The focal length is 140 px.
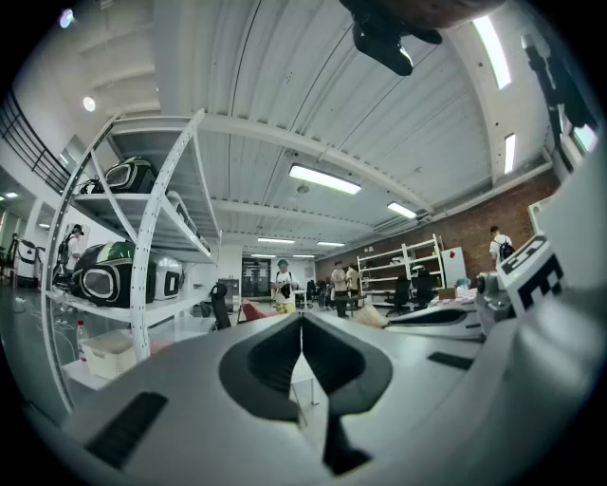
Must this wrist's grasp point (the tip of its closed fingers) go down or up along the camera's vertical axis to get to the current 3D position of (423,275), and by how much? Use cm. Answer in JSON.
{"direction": "down", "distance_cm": 79.8}

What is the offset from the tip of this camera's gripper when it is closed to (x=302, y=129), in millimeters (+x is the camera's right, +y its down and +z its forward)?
(-12, -1492, 1403)

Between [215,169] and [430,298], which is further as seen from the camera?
[430,298]

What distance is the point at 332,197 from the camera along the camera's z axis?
3092 millimetres

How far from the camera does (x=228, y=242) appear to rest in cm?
521.1

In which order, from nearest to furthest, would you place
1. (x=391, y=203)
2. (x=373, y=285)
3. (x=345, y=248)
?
(x=391, y=203) → (x=373, y=285) → (x=345, y=248)

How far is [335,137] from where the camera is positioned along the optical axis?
1.631m

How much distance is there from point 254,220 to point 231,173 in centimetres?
184.4

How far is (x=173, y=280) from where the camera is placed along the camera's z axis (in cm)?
69.8

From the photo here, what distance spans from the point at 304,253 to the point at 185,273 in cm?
447.0

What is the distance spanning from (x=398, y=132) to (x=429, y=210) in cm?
285.8

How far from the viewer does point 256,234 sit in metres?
4.837

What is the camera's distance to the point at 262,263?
5.585m

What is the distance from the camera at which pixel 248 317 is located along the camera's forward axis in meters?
1.889

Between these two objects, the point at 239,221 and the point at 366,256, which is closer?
the point at 239,221

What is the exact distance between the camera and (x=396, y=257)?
4.231 metres

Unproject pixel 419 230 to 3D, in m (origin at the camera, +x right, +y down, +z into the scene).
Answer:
(3.872, -0.476, 3.965)

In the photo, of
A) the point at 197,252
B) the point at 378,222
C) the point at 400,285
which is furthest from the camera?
the point at 378,222

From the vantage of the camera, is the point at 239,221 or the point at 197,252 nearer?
the point at 197,252

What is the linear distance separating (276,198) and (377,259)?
432.9cm

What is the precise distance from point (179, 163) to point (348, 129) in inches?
73.76

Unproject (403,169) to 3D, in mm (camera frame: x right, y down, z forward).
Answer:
(1839, -1369, 2121)

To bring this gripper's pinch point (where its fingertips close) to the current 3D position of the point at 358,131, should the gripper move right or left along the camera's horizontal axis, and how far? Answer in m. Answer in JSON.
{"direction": "right", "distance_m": 0.734}

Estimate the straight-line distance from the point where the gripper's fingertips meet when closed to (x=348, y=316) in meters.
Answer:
4.499

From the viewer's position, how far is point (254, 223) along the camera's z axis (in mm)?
4087

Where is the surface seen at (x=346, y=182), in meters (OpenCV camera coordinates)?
(0.663, -0.930, 2.007)

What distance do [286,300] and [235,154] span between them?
2.606m
